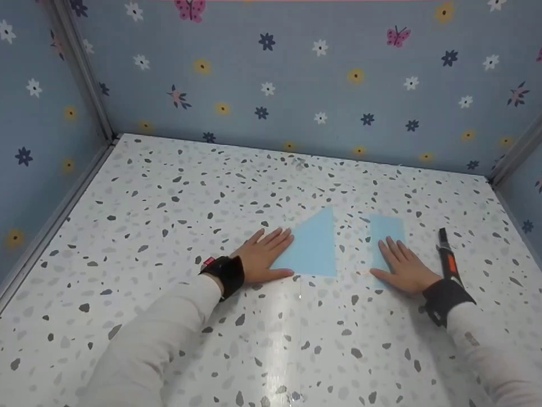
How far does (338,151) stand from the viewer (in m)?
0.89

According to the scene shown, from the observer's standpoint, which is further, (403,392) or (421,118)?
(421,118)

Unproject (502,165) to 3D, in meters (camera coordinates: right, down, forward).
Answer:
(0.737, -0.120, 0.882)

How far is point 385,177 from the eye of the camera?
2.773 ft

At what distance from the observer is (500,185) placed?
90.7cm

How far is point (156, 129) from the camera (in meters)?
0.89

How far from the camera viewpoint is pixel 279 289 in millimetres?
593

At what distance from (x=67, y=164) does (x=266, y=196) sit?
49.2cm

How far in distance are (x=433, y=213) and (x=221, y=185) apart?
0.57 metres

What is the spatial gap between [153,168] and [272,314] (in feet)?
1.60

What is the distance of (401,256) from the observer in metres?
0.64

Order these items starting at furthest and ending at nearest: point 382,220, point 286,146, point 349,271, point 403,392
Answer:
point 286,146
point 382,220
point 349,271
point 403,392

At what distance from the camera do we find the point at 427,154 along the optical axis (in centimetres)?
88.2

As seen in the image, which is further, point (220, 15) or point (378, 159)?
point (378, 159)

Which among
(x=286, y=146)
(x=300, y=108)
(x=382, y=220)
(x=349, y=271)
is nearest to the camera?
(x=349, y=271)

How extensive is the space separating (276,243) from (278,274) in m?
0.07

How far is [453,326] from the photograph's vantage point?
1.494 feet

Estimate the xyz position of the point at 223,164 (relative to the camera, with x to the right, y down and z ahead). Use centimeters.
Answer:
(-12.8, -10.5, 83.2)

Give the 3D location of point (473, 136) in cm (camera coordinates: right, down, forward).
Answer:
(60.0, -19.9, 83.0)

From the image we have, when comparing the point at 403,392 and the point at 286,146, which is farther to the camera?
the point at 286,146

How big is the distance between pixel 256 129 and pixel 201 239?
0.37 m

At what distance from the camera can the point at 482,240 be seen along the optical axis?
714 millimetres

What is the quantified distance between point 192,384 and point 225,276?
0.564 ft
